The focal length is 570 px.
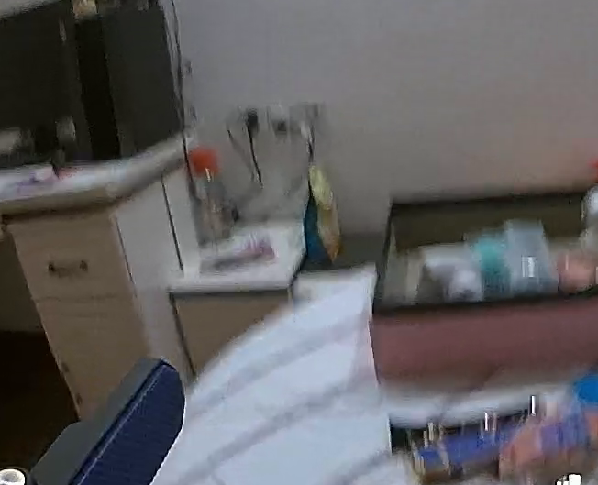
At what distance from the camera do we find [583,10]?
48.94 inches

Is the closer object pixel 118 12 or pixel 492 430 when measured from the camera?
pixel 492 430

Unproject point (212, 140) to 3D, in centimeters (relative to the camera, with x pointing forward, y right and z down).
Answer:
(155.8, -24.8, -27.9)

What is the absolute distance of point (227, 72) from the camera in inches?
58.92

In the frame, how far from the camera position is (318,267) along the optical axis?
137.4cm

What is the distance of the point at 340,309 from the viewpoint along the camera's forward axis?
18.84 inches

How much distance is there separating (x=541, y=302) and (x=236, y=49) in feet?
4.30

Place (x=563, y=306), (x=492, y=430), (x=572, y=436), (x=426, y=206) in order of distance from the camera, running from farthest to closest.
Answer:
1. (x=426, y=206)
2. (x=563, y=306)
3. (x=492, y=430)
4. (x=572, y=436)

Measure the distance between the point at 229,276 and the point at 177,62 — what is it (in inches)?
25.07

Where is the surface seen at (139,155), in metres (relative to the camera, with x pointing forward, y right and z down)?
(1.317, -0.388, -0.201)

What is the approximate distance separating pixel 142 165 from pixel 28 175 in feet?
1.23

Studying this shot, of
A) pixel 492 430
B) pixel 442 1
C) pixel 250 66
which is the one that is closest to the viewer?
pixel 492 430

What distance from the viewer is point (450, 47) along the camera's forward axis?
1353mm

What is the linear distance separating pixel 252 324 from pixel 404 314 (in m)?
0.97

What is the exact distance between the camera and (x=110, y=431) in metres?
0.09

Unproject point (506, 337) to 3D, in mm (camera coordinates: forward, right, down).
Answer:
(342, 131, 63)

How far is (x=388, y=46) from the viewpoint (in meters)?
1.39

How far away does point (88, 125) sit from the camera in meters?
1.26

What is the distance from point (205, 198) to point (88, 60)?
0.47 m

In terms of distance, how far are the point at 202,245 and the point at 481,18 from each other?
94.4cm

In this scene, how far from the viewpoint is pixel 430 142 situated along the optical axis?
1.45 meters

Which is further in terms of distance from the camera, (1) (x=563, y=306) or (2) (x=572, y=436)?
(1) (x=563, y=306)

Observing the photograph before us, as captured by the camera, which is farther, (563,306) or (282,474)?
(563,306)
